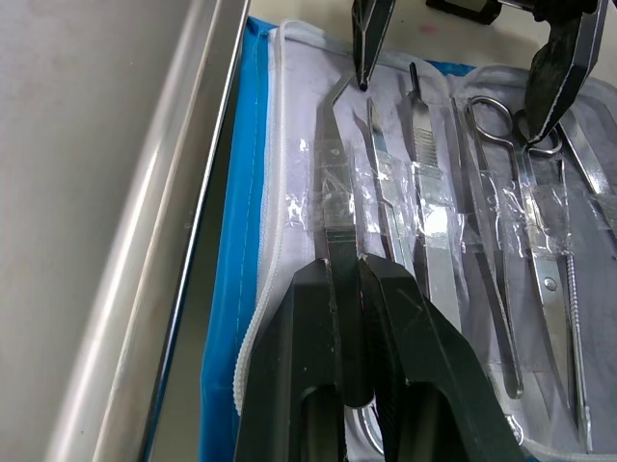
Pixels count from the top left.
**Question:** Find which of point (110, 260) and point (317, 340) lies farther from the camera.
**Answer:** Point (110, 260)

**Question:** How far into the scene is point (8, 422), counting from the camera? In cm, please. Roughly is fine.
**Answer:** ~10cm

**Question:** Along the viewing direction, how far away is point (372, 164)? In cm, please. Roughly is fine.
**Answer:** ~14cm

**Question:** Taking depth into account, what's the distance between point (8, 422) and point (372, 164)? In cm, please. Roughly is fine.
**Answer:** ~13cm

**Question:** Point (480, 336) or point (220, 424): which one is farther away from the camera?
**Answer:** Point (480, 336)

